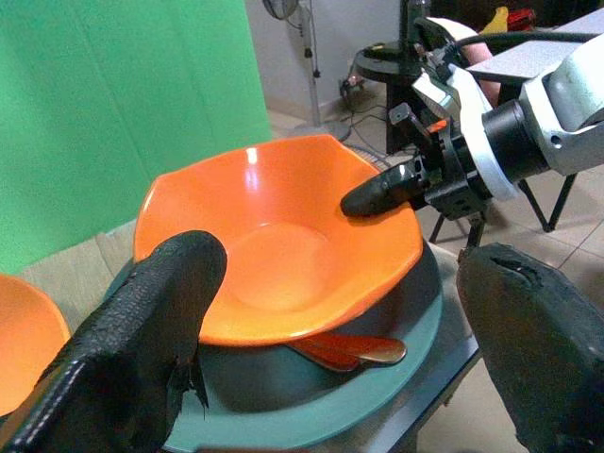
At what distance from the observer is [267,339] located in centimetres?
19.5

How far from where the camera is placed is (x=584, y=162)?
0.201 metres

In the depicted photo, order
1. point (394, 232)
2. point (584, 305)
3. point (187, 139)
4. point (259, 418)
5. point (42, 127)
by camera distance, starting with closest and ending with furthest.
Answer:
1. point (584, 305)
2. point (259, 418)
3. point (394, 232)
4. point (42, 127)
5. point (187, 139)

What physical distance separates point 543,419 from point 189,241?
0.255 feet

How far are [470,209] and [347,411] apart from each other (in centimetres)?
14.3

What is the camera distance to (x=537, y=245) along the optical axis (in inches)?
49.54

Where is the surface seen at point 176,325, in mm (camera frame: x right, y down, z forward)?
(-25, 18, 73)

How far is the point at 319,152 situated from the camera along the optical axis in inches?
13.23

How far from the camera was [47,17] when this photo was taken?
0.310m

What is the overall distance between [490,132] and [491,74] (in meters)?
0.530

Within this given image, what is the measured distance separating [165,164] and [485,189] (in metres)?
0.328

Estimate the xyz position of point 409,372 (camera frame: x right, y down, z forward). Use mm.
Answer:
(54, 77, 208)

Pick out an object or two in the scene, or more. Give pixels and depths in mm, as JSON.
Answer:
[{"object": "orange spoon", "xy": [343, 349], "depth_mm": 229}, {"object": "teal plate", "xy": [282, 415], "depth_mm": 214}]

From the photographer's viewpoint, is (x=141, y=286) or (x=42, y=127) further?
(x=42, y=127)

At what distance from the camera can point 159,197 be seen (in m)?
0.300

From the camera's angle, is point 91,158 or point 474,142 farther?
point 91,158

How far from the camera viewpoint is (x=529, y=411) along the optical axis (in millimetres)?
74

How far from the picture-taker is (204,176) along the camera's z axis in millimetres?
327
